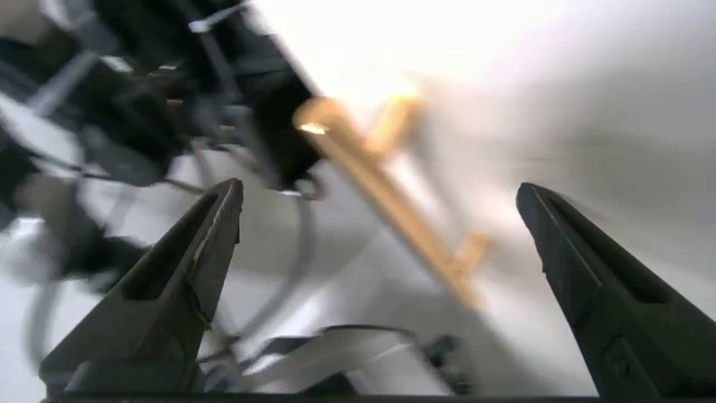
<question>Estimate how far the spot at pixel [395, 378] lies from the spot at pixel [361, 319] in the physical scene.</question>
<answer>The direct distance between the spot at pixel [361, 319] and the spot at pixel [395, 378] works out to 35.3 cm.</answer>
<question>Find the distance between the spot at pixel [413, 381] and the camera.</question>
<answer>Relative to the camera, the spot at pixel [413, 381] sits at a depth of 51.4 cm.</answer>
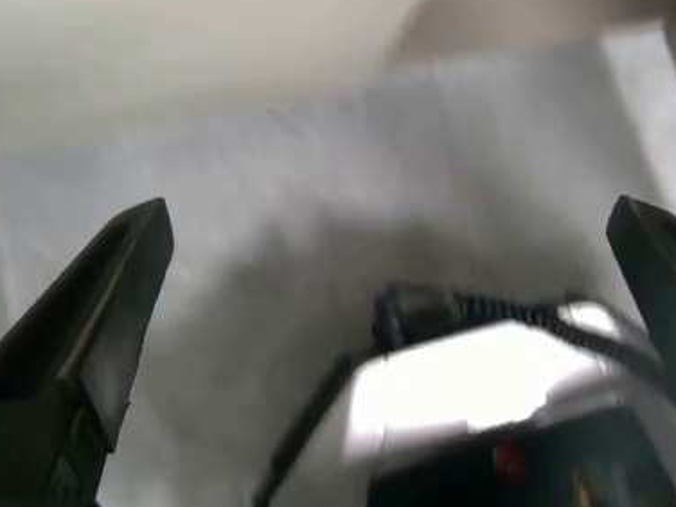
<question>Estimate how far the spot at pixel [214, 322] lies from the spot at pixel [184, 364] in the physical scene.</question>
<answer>The direct distance between the spot at pixel [184, 364] and the spot at pixel [214, 322] works out to 6.0 cm.</answer>
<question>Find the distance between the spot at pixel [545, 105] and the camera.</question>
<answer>Relative to the camera, the spot at pixel [545, 105] sits at a depth of 76.7 cm.</answer>
